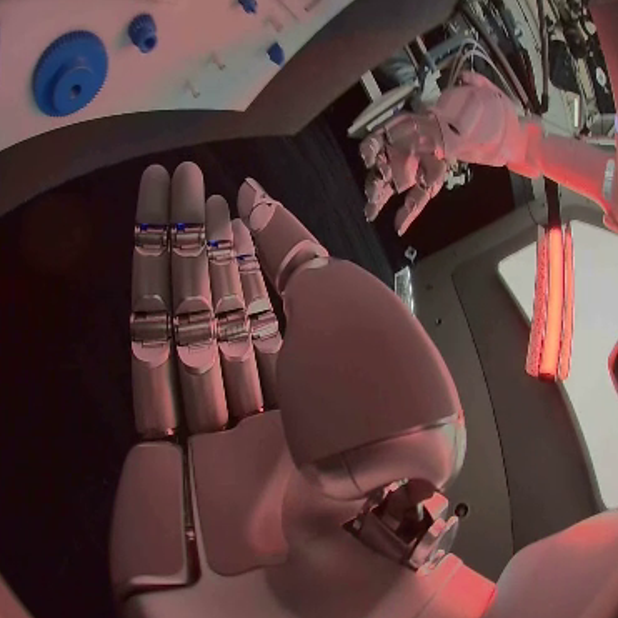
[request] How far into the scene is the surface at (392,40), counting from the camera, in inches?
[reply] 14.5 inches
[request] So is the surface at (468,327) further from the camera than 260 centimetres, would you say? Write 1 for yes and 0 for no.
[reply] 0
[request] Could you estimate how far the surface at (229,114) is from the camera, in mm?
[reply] 314 millimetres
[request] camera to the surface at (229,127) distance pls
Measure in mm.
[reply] 356 millimetres
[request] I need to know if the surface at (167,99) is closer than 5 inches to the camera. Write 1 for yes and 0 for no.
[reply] 0
